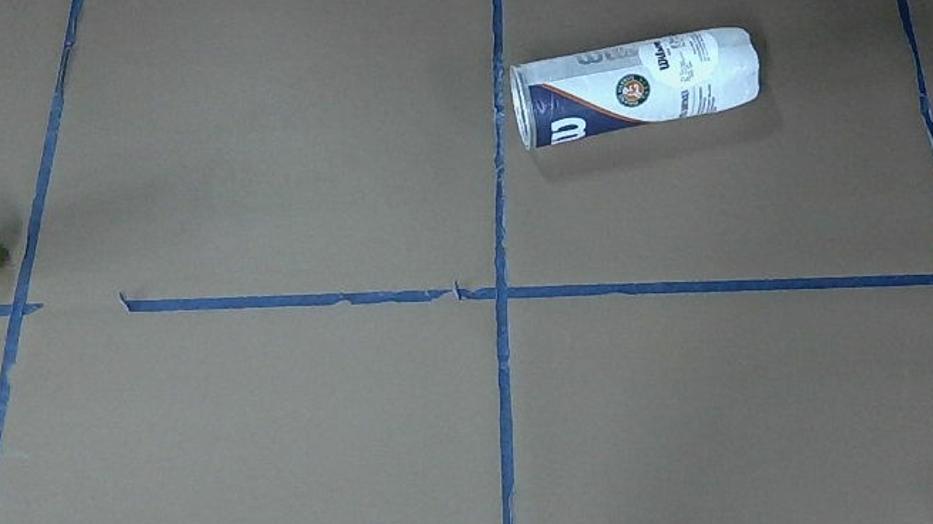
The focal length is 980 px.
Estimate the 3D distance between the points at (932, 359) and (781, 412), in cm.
13.8
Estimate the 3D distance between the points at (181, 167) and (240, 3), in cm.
17.5
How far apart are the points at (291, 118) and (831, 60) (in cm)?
50.8
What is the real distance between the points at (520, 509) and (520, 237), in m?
0.22
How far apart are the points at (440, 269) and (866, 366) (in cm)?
36.7
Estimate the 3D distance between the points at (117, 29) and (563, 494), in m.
0.59
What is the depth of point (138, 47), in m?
0.92
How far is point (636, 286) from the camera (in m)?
0.84
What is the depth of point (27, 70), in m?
0.90
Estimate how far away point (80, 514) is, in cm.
74.9
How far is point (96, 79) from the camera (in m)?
0.90
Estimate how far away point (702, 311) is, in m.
0.84
